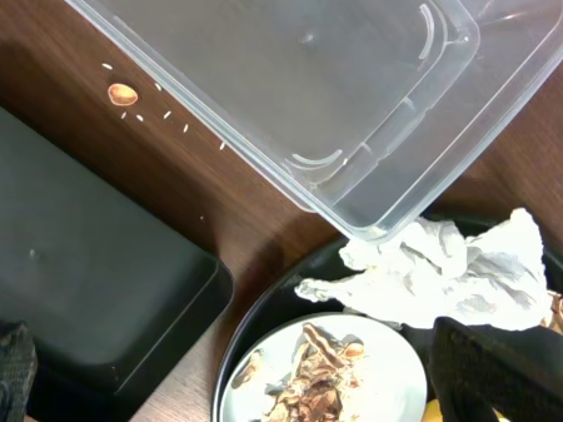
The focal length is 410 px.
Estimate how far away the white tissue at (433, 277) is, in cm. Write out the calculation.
Real span ≈ 21.0 cm
Endpoints: (295, 290), (543, 267)
Span in the image = √((543 - 295)² + (290 - 267)²) = 249 px
Depth = focal length · real span / span in the image = 410 · 21.0 / 249 = 34.6 cm
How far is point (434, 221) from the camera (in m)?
0.33
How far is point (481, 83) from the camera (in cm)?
27.1
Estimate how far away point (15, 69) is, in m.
0.29
